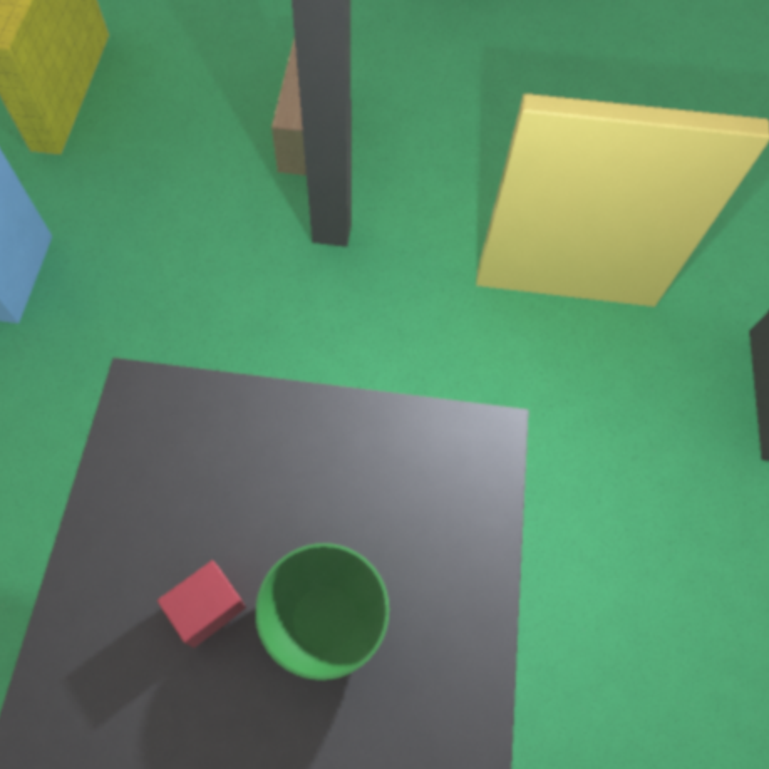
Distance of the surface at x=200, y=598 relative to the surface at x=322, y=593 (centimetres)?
16.6 cm
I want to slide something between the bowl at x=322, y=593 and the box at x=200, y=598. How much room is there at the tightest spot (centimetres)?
2.6 cm
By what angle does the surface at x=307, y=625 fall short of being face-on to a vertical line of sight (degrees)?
0 deg
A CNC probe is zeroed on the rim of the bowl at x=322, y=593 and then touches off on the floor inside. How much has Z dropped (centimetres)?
7.6 cm
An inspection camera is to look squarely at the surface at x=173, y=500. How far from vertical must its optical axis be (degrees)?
0 deg
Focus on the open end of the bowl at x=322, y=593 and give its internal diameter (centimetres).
16.1 cm
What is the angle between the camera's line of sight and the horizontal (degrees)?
63 deg
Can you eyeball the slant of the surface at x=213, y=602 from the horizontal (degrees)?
0 deg
